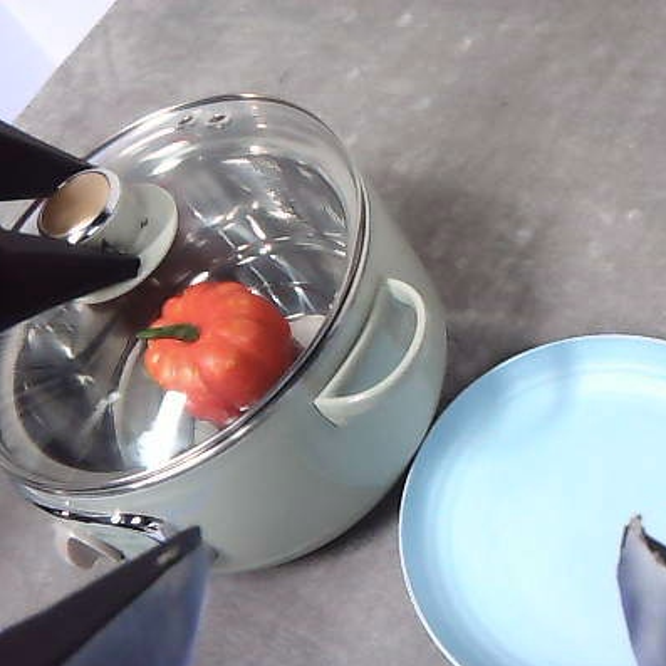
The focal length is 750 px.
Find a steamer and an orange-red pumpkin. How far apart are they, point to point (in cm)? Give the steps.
Steamer: pixel (369, 421), depth ≈ 36.9 cm
Orange-red pumpkin: pixel (215, 349), depth ≈ 40.1 cm
Offset across the image ≈ 9.2 cm
Depth offset = 40.1 - 36.9 = 3.2 cm
Straight-line distance = sqrt(offset across the image^2 + depth offset^2) = sqrt(9.2^2 + 3.2^2) = 9.7 cm
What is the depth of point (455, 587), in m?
0.393
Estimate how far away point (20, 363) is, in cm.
41.0
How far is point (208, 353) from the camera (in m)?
0.402
